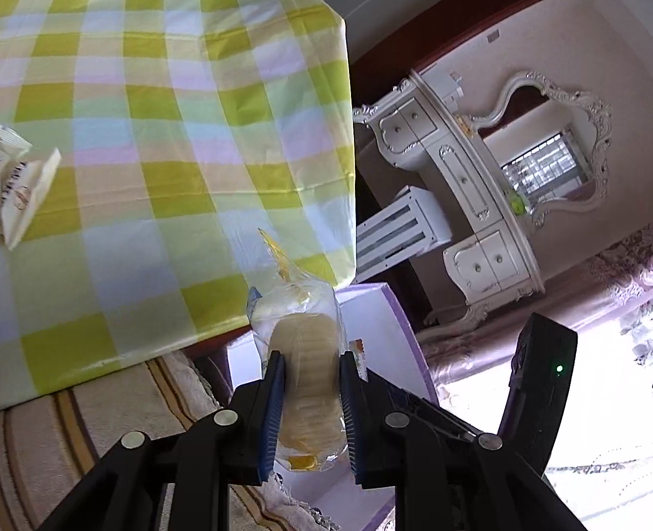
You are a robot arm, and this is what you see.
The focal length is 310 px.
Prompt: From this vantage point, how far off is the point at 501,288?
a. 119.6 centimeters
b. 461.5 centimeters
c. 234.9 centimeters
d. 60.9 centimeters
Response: a

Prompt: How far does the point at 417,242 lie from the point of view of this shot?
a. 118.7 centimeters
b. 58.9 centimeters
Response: a

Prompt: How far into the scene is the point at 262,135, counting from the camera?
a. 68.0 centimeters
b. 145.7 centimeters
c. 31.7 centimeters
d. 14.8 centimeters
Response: c

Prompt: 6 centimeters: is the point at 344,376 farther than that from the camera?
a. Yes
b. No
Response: a

